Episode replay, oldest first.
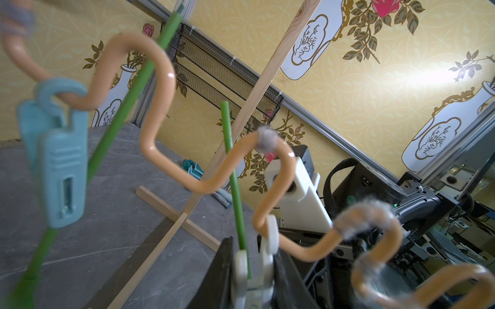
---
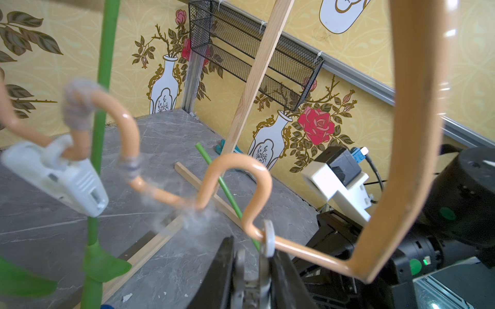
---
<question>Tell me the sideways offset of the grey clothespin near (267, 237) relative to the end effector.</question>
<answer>Right 0.9 centimeters.</answer>
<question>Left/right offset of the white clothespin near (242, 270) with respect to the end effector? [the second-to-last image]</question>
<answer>Left 0.3 centimeters.</answer>
